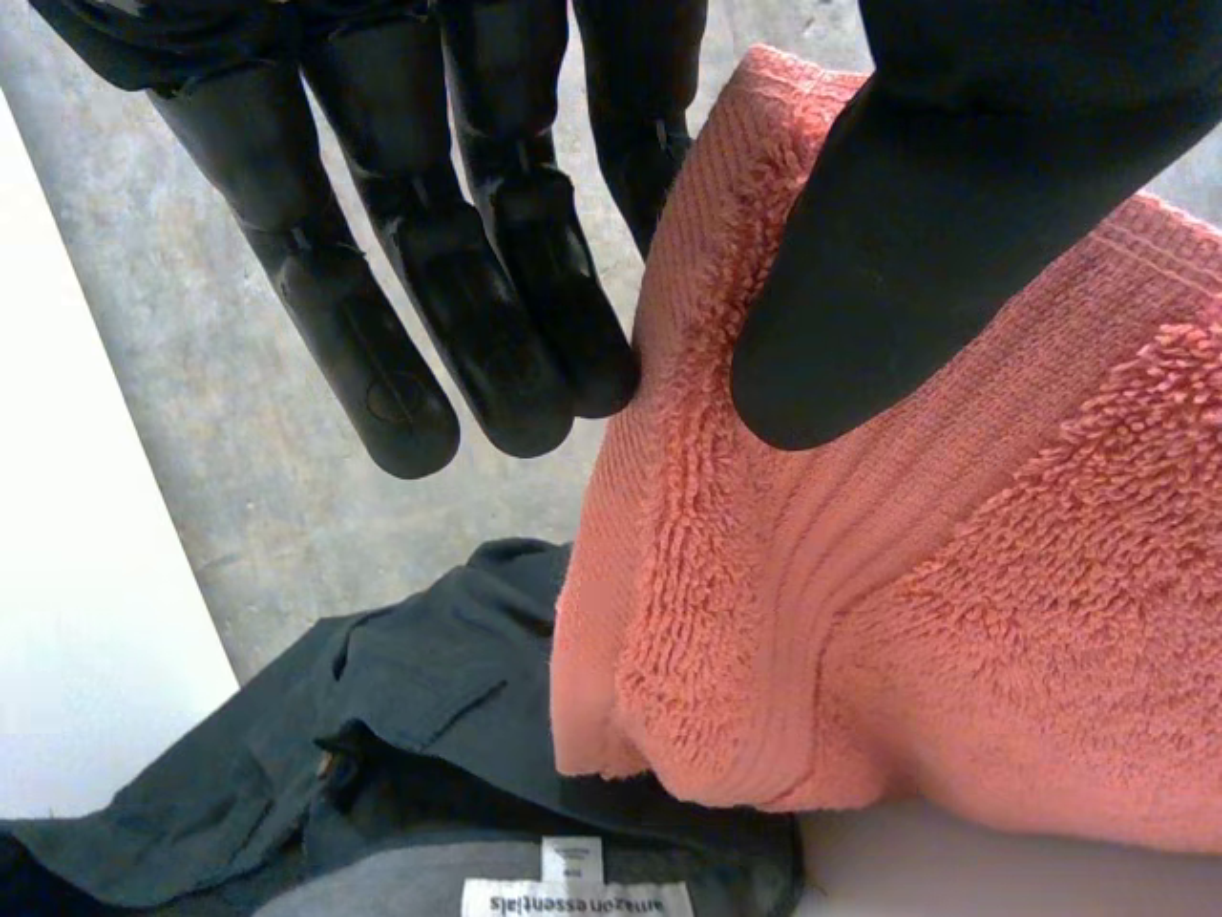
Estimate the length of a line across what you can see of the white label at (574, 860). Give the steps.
Real span ≈ 1.9 cm
Opposite edges: (543, 860), (602, 860)
Apparent span = 602 - 543 = 59 px
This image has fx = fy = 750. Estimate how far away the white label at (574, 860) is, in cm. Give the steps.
Distance = focal length * real span / apparent span = 750 * 1.9 / 59 = 24.2 cm
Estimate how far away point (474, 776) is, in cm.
26.4
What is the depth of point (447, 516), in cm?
62.9
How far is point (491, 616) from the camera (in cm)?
36.2
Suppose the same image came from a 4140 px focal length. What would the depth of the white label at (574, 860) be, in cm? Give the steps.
Distance = focal length * real span / apparent span = 4140 * 1.9 / 59 = 133.3 cm
